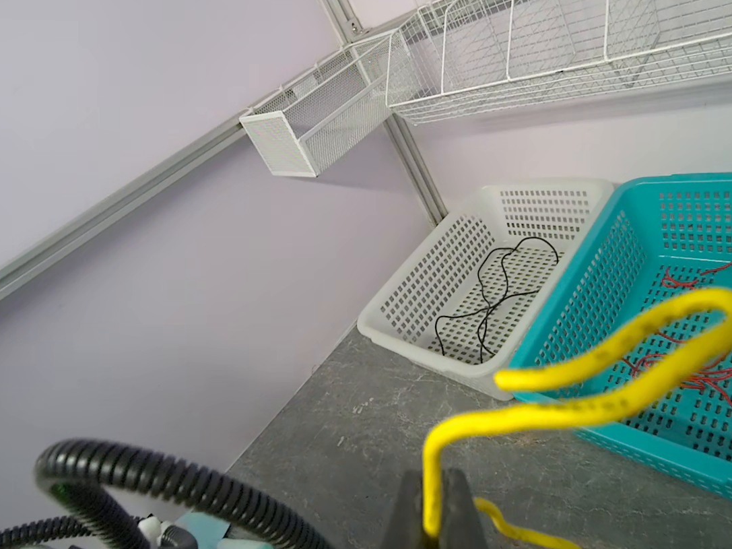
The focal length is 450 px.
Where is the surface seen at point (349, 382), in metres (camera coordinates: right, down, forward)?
(-0.020, 0.160, 0.755)

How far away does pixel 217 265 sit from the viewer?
2.554ft

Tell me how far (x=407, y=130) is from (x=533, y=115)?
0.306 meters

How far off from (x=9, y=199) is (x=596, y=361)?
728 millimetres

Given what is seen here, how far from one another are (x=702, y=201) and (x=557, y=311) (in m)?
0.238

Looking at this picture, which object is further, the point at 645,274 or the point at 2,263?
the point at 2,263

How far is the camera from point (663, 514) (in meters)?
0.383

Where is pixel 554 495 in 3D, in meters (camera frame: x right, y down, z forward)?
(0.192, 0.207, 0.450)

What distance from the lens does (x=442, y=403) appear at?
616mm

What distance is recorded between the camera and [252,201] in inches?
31.42

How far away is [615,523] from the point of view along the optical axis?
40.2 centimetres

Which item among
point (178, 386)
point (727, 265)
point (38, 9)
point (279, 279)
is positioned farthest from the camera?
point (279, 279)

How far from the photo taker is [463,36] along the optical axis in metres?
0.681

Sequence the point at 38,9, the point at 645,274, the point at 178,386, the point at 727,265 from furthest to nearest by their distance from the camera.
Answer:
the point at 178,386 > the point at 38,9 > the point at 645,274 > the point at 727,265

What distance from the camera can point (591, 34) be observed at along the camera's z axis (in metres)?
0.537

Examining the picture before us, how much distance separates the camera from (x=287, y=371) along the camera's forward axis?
879mm

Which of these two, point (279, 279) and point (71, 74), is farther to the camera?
point (279, 279)

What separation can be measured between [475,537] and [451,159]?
88.3 centimetres

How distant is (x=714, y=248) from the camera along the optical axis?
518 mm

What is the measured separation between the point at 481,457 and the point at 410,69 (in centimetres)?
57.6

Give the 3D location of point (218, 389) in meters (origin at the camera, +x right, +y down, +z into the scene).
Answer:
(-0.236, 0.175, 0.810)

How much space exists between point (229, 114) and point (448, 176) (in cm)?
43.9

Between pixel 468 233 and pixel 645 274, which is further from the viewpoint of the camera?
pixel 468 233
